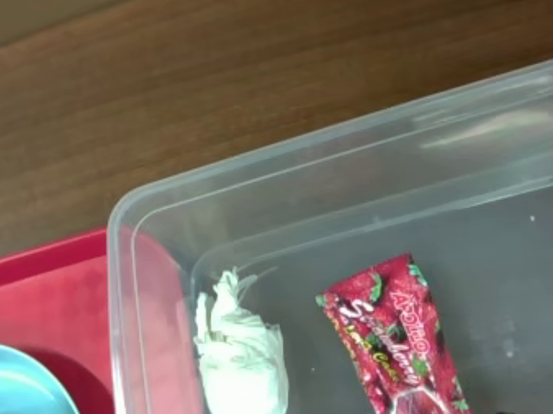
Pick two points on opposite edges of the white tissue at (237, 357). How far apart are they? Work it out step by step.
True size ≈ 4.5 cm
Endpoints: (199, 364), (283, 350)
Size in the image = √((283 − 199)² + (364 − 350)²) = 85 px
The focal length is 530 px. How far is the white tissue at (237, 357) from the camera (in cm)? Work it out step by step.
Depth = focal length × true size / size in the image = 530 × 4.5 / 85 = 28.1 cm
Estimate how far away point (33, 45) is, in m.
0.452
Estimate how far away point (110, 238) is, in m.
0.238
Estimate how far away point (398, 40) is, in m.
0.361
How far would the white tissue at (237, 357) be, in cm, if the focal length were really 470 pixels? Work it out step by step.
Depth = focal length × true size / size in the image = 470 × 4.5 / 85 = 24.9 cm
